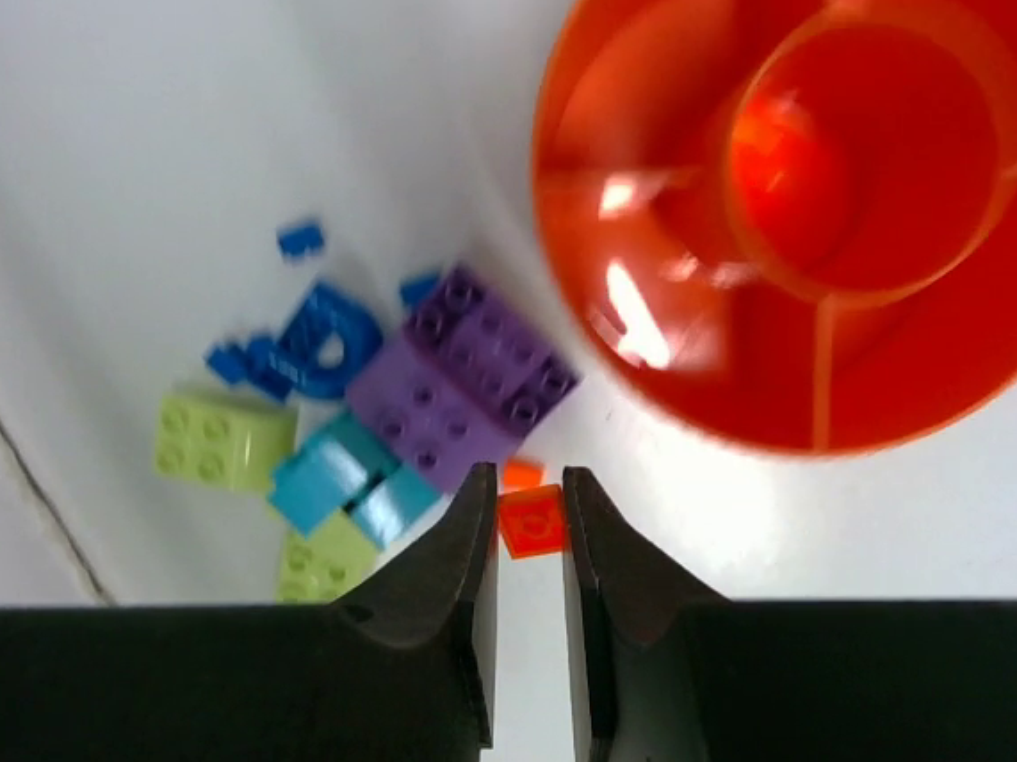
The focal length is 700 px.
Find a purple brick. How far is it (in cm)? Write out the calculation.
Pixel: (412, 406)
Edges: (399, 455), (458, 388)
Size in the image = sqrt((458 - 399)^2 + (455 - 388)^2) = 89 px
Real size ≈ 3.1 cm
Distance from the camera = focal length * real size / size in the image = 700 * 3.1 / 89 = 24.4 cm
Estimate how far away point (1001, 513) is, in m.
0.283
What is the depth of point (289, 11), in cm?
25.5
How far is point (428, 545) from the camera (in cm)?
9.8
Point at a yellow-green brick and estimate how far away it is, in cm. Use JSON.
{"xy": [328, 565], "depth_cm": 27.0}
